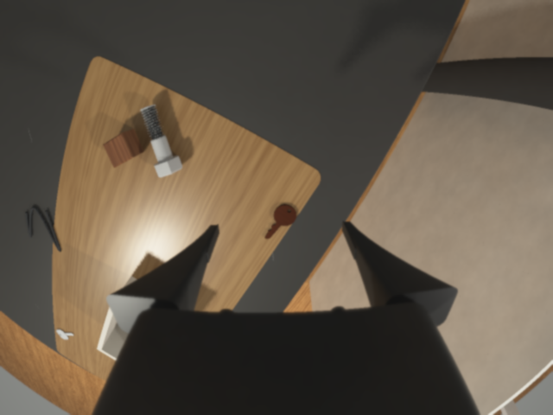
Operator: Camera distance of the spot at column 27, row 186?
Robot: ~0.283 m
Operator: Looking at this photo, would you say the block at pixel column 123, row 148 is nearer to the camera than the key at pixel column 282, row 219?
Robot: yes
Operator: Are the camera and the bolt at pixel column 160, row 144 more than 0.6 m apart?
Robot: no
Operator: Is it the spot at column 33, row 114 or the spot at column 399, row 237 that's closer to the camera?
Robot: the spot at column 33, row 114
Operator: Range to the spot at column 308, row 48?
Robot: ~0.221 m
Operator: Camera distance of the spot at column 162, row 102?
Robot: ~0.242 m
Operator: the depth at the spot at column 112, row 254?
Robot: ~0.317 m
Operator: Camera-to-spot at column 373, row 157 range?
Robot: ~0.259 m
